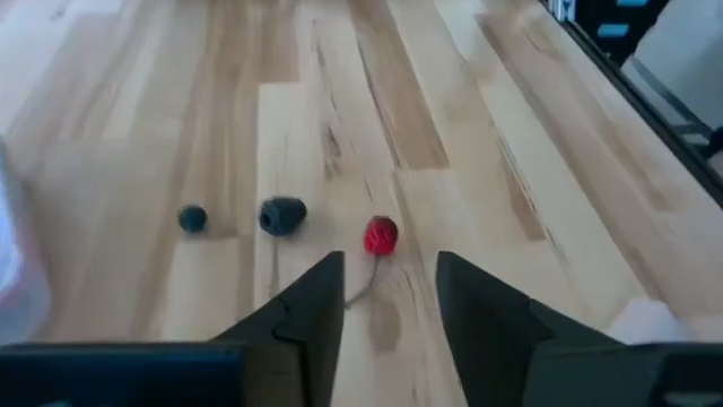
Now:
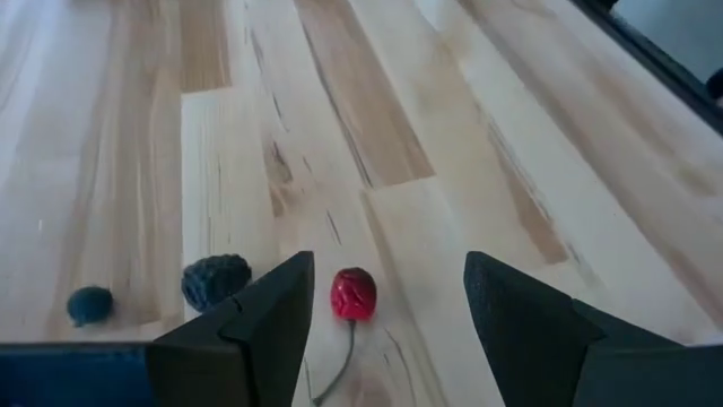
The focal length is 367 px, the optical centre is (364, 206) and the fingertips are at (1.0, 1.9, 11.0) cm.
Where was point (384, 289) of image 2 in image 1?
[402, 239]
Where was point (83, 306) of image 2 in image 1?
[189, 220]
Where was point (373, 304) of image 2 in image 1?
[394, 243]
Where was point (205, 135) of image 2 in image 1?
[276, 115]
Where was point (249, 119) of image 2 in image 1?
[310, 108]
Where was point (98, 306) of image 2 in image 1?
[198, 222]
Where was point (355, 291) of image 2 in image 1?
[383, 232]
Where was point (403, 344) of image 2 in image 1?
[412, 277]
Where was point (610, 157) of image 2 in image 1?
[593, 174]
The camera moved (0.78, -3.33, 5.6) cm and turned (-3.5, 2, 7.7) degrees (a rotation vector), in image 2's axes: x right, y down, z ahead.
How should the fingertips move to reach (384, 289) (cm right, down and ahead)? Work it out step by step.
In image 1: (402, 239)
Lens distortion: small
With the camera's turn undone = (402, 239) rotated by (3.5, -2, -7.7) degrees = (392, 212)
Disparity in y = 212 - 289 = -77 px
Pixels from centre = 212 - 206 = 6 px
Depth = (focal length * move down - pixels from centre * move ahead) / disparity = (367 * (-3.33) - 6 * 5.6) / (-77) = (-1222.11 - 33.6) / (-77) = -1255.71 / (-77) = 16.3 cm
Right of the camera = (x - centre x) * depth / focal length = (384 - 364) * 16.3 / 367 = 0.9 cm
Down from the camera = (y - centre y) * depth / focal length = (289 - 206) * 16.3 / 367 = 3.7 cm
Offset = (right, down, depth) - fingertips = (0.9, 3.7, 16.3) - (1.0, 1.9, 11.0) = (-0.1, 1.8, 5.3) cm
Is that point where the fingertips would close? no
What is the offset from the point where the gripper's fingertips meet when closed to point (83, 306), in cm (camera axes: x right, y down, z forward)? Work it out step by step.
In image 1: (189, 220)
Lens distortion: small
With the camera's turn undone = (189, 220) rotated by (3.5, -2, -7.7) degrees = (176, 222)
Disparity in x = 176 - 83 = 93 px
Pixels from centre = 176 - 364 = -188 px
Depth = (focal length * move right - pixels from centre * move ahead) / disparity = (367 * 0.78 - (-188) * 5.6) / 93 = (286.26 - (-1052.8)) / 93 = 1339.06 / 93 = 14.4 cm
Right of the camera ≈ -11.2 cm
Down from the camera ≈ 4.0 cm
Offset = (right, down, depth) - fingertips = (-11.2, 4.0, 14.4) - (1.0, 1.9, 11.0) = (-12.2, 2.1, 3.4) cm
Is that point where the fingertips would close? no
